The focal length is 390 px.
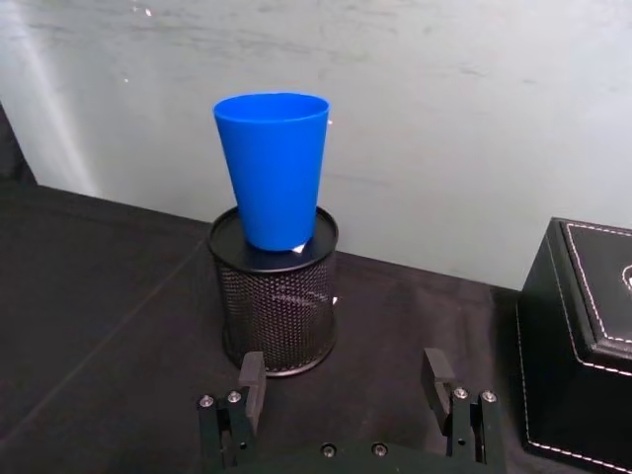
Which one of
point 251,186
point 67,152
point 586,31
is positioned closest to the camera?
point 251,186

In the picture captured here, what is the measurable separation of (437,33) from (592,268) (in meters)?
0.38

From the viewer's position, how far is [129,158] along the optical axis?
0.83 m

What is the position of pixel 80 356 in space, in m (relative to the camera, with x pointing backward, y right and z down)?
(-0.285, -0.173, 0.088)

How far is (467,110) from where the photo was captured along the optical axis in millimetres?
527

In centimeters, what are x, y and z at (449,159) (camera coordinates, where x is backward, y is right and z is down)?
(-57.2, 19.8, -11.5)

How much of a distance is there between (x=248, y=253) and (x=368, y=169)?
0.43 metres

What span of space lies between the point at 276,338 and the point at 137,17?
2.128 ft

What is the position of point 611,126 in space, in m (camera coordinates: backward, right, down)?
(-0.475, 0.365, -0.137)

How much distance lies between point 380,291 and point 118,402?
0.22 meters

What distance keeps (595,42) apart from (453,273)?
1.242 feet

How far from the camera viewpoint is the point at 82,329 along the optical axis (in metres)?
0.31

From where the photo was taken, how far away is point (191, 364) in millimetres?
281

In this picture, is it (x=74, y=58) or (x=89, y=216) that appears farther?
(x=74, y=58)

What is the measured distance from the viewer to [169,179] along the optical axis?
82.1 cm

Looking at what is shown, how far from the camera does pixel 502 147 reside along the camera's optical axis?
0.54 m

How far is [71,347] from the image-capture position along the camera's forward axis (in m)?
0.29

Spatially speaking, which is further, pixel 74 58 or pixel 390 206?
pixel 74 58

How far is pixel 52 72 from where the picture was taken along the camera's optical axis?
79.0 cm

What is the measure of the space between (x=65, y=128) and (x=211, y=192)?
389mm

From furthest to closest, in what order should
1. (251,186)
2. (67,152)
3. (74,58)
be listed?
(67,152) > (74,58) > (251,186)

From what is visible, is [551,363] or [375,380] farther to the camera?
[375,380]

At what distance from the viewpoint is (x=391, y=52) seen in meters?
0.53
